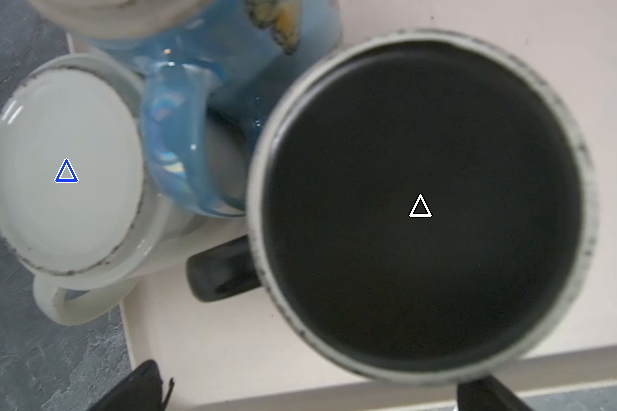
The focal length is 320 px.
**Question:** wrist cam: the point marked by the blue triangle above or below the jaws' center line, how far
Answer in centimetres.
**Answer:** up: 4.4

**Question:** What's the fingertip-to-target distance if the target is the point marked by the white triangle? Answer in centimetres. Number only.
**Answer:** 5.8

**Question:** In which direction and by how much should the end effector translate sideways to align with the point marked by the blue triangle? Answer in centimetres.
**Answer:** left: 8.6

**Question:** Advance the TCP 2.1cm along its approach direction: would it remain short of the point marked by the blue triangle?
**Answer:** yes

